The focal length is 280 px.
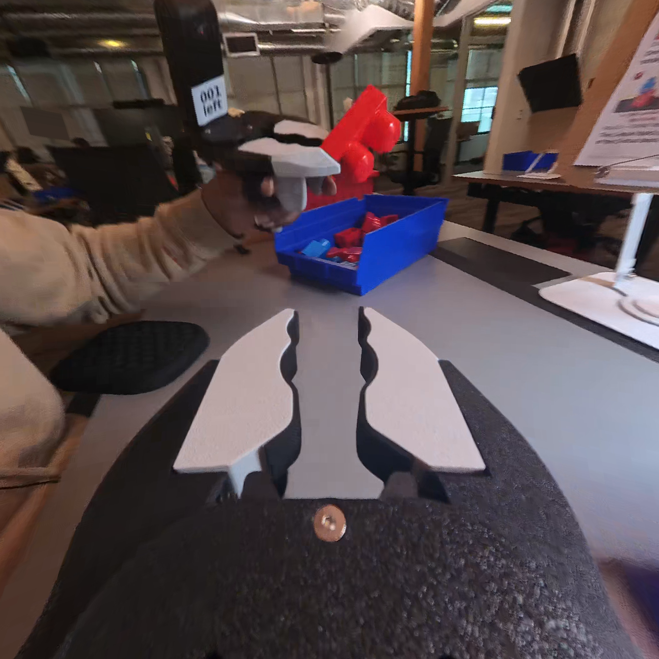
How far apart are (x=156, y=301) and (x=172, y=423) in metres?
0.53

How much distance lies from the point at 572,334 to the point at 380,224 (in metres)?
0.42

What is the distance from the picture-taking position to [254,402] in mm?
78

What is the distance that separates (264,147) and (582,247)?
7.411 ft

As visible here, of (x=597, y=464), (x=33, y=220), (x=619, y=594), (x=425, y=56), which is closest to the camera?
(x=619, y=594)

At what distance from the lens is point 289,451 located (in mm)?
73

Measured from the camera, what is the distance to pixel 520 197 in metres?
1.78

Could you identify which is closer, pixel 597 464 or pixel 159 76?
pixel 597 464

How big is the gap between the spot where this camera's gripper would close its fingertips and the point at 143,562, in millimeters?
114

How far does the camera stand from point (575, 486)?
192mm

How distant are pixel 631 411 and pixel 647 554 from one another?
0.12m

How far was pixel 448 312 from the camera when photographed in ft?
1.28

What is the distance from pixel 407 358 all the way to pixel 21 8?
6780 mm

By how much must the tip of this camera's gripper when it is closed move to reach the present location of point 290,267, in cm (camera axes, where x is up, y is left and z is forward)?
(11.3, 7.7, 39.7)

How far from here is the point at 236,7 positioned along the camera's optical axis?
4.22 metres

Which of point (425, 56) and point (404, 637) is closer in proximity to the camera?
point (404, 637)

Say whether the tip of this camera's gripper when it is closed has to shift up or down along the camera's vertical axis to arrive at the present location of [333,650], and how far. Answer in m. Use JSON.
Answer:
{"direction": "down", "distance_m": 0.051}

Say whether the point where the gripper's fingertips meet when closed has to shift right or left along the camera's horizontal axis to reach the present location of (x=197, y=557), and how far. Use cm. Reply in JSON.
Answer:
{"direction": "left", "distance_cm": 2.1}

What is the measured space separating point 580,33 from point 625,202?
4043 millimetres

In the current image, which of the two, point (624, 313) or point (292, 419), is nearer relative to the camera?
point (292, 419)

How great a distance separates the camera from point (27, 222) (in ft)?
1.05

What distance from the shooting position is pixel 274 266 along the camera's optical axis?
0.61m

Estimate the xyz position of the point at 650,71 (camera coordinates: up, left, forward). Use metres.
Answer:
(0.268, -0.334, 0.288)

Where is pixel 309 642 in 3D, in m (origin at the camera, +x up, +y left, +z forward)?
(-0.042, 0.003, 0.038)

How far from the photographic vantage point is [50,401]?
0.28m

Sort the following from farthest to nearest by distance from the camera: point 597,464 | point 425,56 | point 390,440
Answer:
point 425,56 > point 597,464 > point 390,440

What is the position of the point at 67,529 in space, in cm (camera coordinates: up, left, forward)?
(-14.4, 18.8, 19.9)
